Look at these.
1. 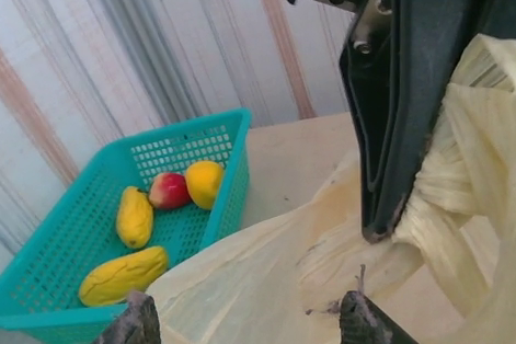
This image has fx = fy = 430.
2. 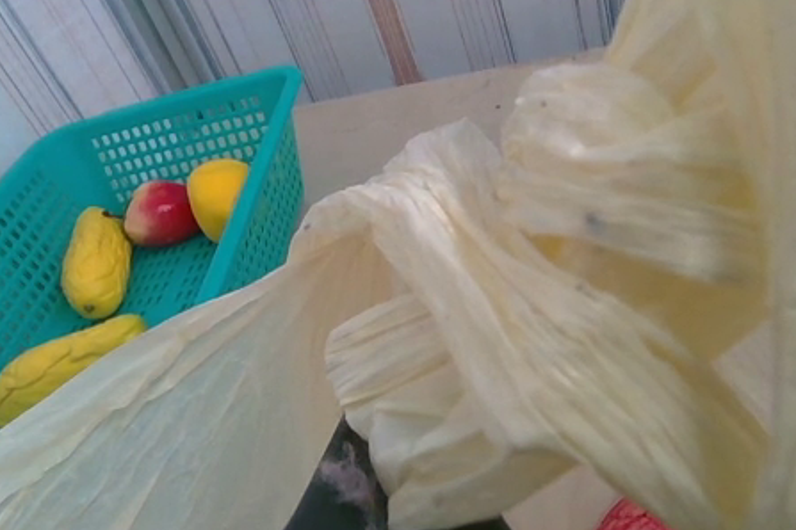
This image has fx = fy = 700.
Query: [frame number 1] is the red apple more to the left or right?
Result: left
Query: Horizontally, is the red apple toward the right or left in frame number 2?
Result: left
